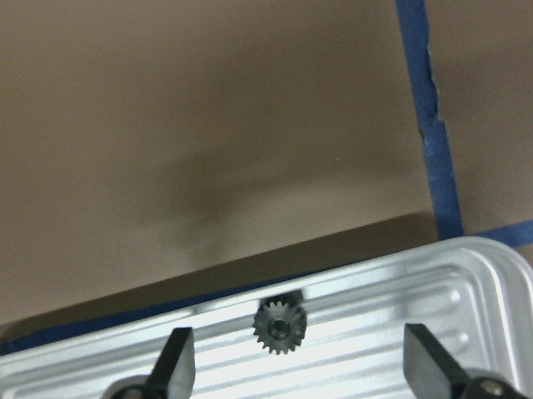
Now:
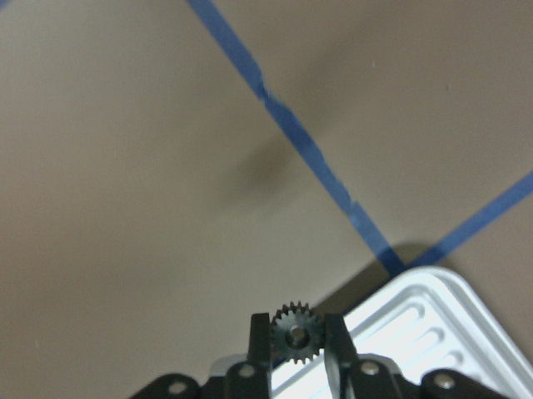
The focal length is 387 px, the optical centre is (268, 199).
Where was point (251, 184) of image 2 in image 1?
[314, 44]
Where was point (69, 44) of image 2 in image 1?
out of view
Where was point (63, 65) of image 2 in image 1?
out of view
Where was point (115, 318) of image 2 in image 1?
[60, 153]
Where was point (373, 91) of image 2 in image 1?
out of view
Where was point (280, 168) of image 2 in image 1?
[362, 37]
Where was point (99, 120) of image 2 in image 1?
out of view
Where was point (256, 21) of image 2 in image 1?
out of view
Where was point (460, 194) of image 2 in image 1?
out of view
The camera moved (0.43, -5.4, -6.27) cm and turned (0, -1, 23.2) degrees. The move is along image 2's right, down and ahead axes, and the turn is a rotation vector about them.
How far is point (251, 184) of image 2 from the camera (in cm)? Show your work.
In image 1: (314, 44)
Lens distortion: small
With the camera's turn undone = (314, 44) rotated by (0, 1, -23.2) degrees = (256, 37)
Shift in y = 37 - 184 = -147 px
Pixels from centre = 37 - 199 = -162 px
Depth = (focal length · move down - pixels from centre · move ahead) / shift = (387 · (-5.4) - (-162) · (-6.27)) / (-147) = (-2089.8 - 1015.74) / (-147) = -3105.54 / (-147) = 21.1 cm
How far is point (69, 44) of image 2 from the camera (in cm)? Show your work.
In image 1: out of view, so can't triangulate
Depth by eye ≈ 19.4 cm
